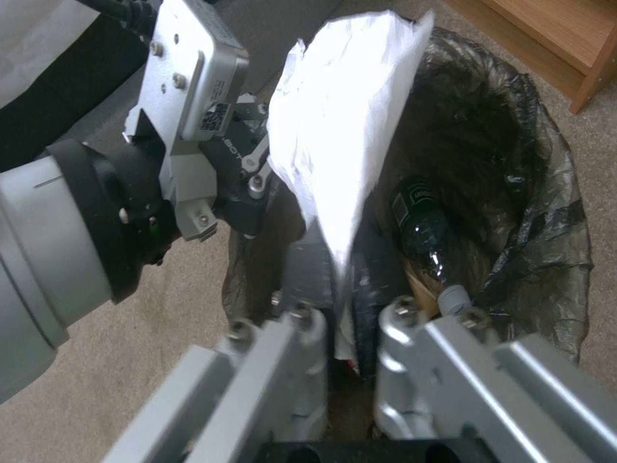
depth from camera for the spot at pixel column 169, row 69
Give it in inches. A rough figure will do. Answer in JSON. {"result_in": 6}
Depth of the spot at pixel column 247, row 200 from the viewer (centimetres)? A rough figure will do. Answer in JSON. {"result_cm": 19}
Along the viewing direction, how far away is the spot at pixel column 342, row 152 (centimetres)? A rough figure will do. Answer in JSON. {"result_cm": 12}
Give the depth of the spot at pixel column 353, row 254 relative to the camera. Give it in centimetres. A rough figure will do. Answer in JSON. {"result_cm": 11}
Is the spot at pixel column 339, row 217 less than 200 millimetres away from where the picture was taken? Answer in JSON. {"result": true}
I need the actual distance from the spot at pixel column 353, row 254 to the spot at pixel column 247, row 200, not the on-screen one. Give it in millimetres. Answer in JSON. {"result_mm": 101}
